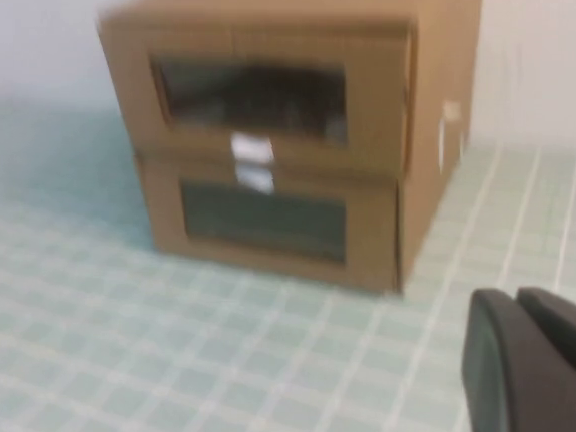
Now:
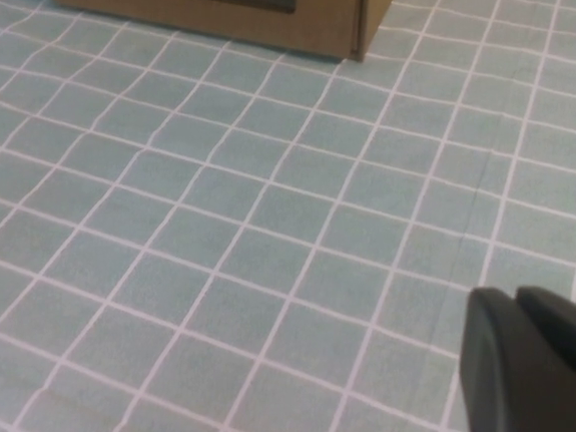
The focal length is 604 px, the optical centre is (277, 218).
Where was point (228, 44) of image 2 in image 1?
[290, 279]
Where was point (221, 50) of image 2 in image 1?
[288, 288]
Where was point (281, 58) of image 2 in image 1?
[334, 291]
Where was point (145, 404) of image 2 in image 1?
out of view
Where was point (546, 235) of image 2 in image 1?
out of view
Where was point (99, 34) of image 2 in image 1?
[191, 276]
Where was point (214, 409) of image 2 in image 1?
out of view
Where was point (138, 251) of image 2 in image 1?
out of view
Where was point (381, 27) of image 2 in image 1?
[417, 263]
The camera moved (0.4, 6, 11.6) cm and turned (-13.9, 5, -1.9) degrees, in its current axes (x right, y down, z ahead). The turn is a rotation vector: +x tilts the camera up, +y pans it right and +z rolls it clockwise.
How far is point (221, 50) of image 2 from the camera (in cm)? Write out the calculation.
In image 1: (288, 288)
Lens distortion: small
With the camera's turn undone = (288, 288) rotated by (13.9, -5, 1.9) degrees = (235, 140)
Disparity in y = 140 - 50 = 90 px
Pixels from centre = 140 - 218 = -78 px
Depth = (focal length * move down - pixels from centre * move ahead) / disparity = (604 * 6 - (-78) * 11.6) / 90 = (3624 - (-904.8)) / 90 = 4528.8 / 90 = 50.3 cm
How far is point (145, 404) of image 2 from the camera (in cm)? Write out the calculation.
In image 1: out of view, so can't triangulate
Depth: about 30.3 cm
